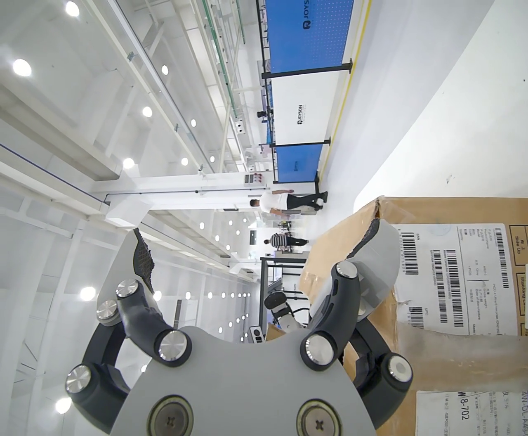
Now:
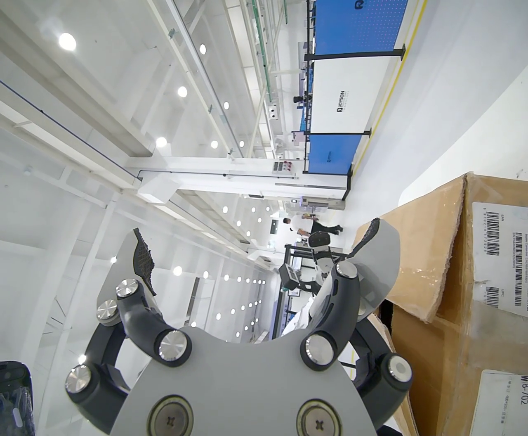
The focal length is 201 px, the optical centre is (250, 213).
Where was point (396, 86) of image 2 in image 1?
[350, 97]
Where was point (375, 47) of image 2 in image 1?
[327, 62]
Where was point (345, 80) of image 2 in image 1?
[302, 95]
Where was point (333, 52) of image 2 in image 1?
[290, 69]
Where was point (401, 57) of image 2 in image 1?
[349, 70]
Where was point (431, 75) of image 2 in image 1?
[379, 85]
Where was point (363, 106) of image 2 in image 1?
[323, 116]
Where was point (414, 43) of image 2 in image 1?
[360, 58]
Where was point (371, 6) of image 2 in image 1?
[318, 25]
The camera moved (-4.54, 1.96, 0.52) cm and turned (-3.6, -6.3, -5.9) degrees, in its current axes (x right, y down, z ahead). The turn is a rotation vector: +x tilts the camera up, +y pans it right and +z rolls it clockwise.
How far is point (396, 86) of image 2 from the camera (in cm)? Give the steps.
Same point in image 1: (350, 97)
Lens distortion: too large to triangulate
Estimated depth ~ 233.7 cm
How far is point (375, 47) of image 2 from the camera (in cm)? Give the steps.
Same point in image 1: (327, 62)
Lens distortion: too large to triangulate
Estimated depth ~ 222.2 cm
